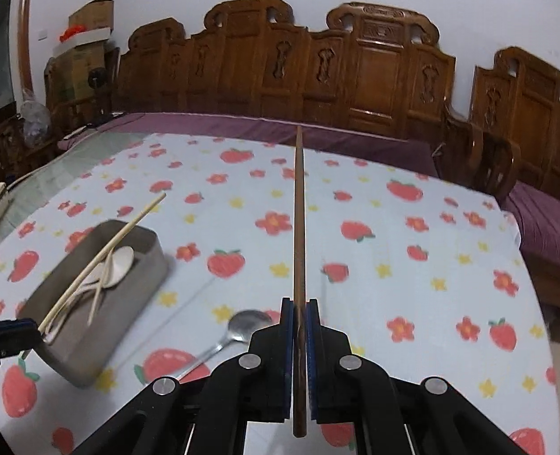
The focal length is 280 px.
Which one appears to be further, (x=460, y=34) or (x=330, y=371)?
(x=460, y=34)

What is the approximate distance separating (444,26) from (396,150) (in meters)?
0.695

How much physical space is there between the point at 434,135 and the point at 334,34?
65.9cm

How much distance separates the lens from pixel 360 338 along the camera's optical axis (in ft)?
0.872

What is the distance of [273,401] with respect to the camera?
0.212 feet

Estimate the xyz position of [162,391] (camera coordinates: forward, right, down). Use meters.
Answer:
(0.062, -0.034, 0.045)

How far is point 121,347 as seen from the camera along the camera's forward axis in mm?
246

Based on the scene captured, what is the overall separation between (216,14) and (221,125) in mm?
735

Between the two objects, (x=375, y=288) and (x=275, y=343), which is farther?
(x=375, y=288)

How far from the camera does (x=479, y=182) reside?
0.674 metres

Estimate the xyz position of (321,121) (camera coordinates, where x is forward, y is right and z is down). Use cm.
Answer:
(121.9, 18.8, -49.9)

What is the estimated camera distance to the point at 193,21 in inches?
49.25

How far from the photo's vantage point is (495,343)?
23.9 centimetres

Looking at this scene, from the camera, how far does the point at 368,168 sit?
0.593m

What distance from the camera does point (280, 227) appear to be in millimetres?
416

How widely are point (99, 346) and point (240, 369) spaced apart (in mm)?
240

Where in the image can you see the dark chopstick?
(299, 225)
